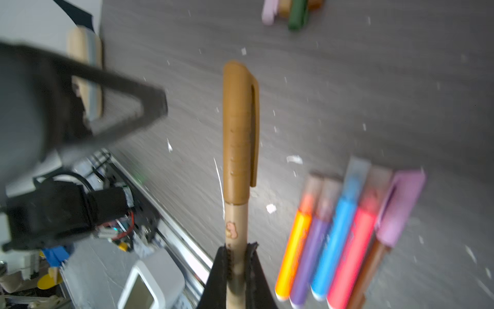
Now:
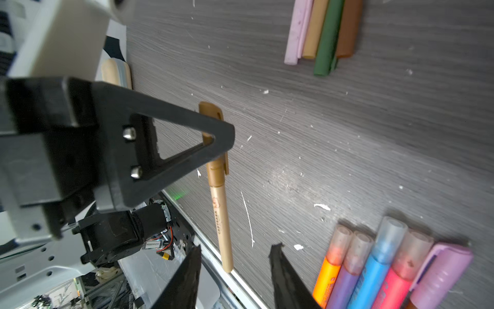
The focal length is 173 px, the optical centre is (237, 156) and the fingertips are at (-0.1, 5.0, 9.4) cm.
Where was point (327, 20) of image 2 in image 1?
out of view
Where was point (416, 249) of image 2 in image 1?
[380, 180]
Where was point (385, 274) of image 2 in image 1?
[354, 215]
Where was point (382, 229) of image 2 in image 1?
[349, 169]
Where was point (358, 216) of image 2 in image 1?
[327, 162]
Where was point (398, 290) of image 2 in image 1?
[365, 226]
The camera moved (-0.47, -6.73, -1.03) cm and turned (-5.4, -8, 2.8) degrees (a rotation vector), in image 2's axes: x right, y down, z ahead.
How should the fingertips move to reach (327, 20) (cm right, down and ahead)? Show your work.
In image 1: out of view, so can't triangulate
Estimated depth ~ 14.6 cm
Right of the camera ~ 7.6 cm
Down from the camera ~ -10.7 cm
From the fingertips = (right, down, depth) - fingertips = (7.6, -10.7, 14.6) - (-0.1, 5.0, 9.4) = (7.7, -15.7, 5.2) cm
Between the fingers? no
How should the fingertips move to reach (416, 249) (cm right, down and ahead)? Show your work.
In image 1: (380, 180)
Lens distortion: small
Without the rotation = (380, 180) rotated by (5.4, 8, -2.8) degrees = (426, 157)
Parallax in y = 157 - 249 = -92 px
Pixels from centre = 157 - 156 = 1 px
Depth = (focal length * move down - pixels from centre * move ahead) / parallax = (173 * (-6.73) - 1 * (-1.03)) / (-92) = (-1164.29 - (-1.03)) / (-92) = -1163.26 / (-92) = 12.6 cm
Right of the camera ~ 13.1 cm
Down from the camera ~ 6.4 cm
From the fingertips = (right, down, depth) - fingertips = (13.1, 6.4, 12.6) - (-0.1, 5.0, 9.4) = (13.2, 1.4, 3.2) cm
Between the fingers? no
